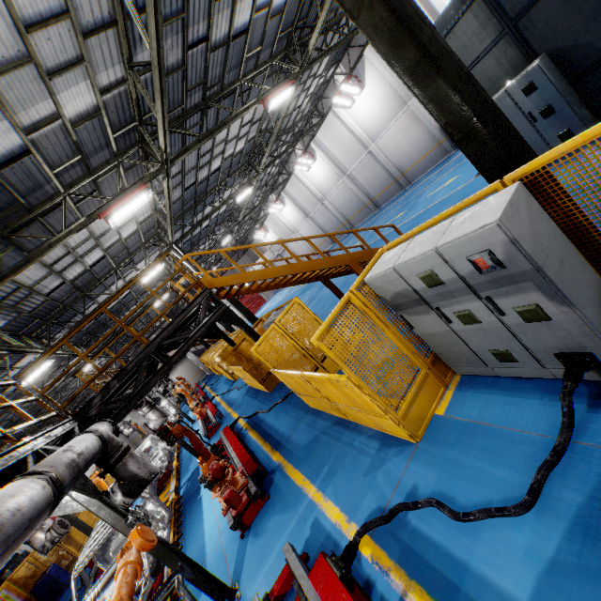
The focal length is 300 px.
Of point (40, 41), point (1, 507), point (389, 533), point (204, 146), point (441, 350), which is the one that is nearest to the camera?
point (1, 507)

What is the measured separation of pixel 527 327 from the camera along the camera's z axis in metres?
3.23

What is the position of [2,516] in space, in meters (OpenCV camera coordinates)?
(-2.29, 1.66, 2.31)

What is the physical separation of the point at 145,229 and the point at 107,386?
421 inches

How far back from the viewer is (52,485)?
10.1ft

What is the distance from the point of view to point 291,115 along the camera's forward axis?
19562 mm

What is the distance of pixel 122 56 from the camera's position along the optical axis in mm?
7027

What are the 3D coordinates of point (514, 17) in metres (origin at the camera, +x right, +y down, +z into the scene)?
(4.76, -6.31, 6.70)

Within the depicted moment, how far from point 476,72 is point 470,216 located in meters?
7.43

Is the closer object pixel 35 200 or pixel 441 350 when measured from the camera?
pixel 441 350

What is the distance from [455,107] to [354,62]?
770 inches

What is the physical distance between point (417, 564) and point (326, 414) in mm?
3945

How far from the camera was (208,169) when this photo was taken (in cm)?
1584

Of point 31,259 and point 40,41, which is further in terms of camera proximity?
point 31,259

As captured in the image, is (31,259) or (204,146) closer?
(31,259)

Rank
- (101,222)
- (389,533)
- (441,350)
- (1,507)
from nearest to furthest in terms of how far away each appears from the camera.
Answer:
(1,507), (389,533), (441,350), (101,222)

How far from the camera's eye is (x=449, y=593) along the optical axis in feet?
9.35

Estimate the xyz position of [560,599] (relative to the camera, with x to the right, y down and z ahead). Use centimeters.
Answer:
(199, 229, 230)

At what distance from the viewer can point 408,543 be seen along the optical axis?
3488 mm

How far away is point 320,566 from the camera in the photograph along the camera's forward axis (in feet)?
11.2

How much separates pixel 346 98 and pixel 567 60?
15.8 m

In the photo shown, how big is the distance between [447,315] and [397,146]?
67.8ft

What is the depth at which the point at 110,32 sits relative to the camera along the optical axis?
640 centimetres
